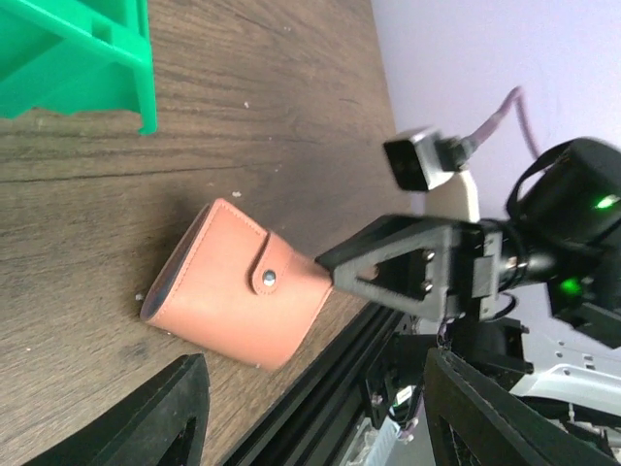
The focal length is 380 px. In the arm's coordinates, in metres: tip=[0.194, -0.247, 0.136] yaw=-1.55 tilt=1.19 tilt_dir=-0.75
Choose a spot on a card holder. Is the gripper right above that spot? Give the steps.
Card holder: pixel (234, 291)
Where the gripper would land: (47, 367)
Error right in the picture ≈ 0.077 m
Error up in the picture ≈ 0.039 m
Picture right, in the arm's axes = (cos(yaw), sin(yaw)) = (cos(-1.55), sin(-1.55)) = (0.021, -1.000)
Picture up, in the arm's axes = (-sin(yaw), cos(yaw)) = (1.000, 0.021)
Move = error right × picture right + error up × picture up = 0.077 × (0.021, -1.000) + 0.039 × (1.000, 0.021) = (0.041, -0.076) m
New position = tip + move = (0.194, -0.247) + (0.041, -0.076) = (0.235, -0.323) m
Distance to move = √(0.041² + (-0.076)²) = 0.086 m
Lined up (within 0.02 m)? 0.086 ≥ 0.02, so no
